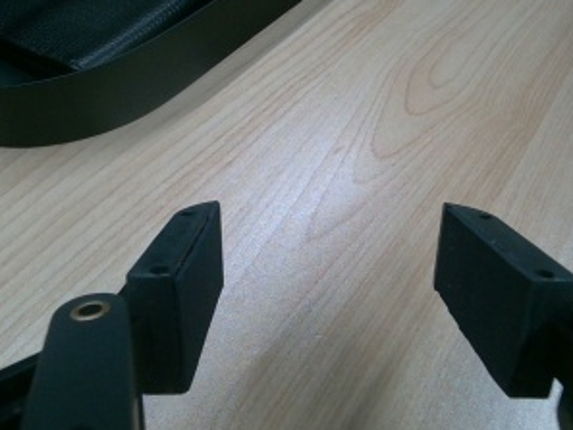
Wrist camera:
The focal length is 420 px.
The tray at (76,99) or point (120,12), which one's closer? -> the tray at (76,99)
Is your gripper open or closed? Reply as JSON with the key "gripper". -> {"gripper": "open"}
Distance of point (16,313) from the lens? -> approx. 134 millimetres
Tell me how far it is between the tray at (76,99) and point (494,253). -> approx. 156 millimetres
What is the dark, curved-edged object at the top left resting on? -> A wood-grain surface
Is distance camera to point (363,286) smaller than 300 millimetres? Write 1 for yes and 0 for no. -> 1
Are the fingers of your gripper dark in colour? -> Yes, your gripper's fingers are dark.
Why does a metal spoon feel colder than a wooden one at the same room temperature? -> Metal conducts heat away from your hand faster than wood does.
